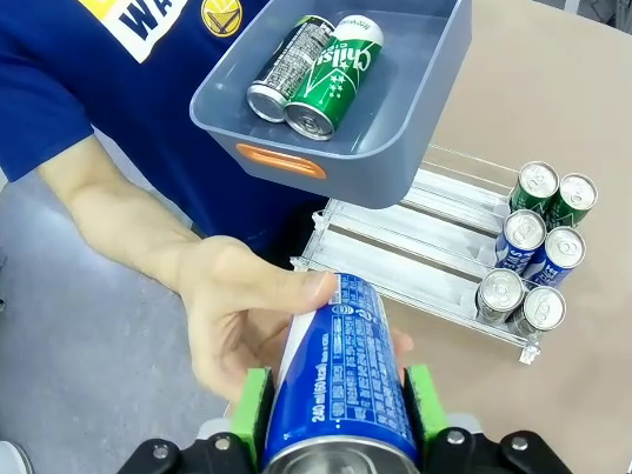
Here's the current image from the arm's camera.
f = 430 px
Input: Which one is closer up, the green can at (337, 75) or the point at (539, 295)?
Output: The green can at (337, 75)
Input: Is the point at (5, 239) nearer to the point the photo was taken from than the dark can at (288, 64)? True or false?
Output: False
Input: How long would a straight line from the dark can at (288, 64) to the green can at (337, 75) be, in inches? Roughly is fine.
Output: 2 in
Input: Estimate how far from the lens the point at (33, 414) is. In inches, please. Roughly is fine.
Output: 67 in
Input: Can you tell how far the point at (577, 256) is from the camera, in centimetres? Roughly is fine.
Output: 43 cm
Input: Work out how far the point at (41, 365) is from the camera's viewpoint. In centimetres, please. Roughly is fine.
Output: 179 cm
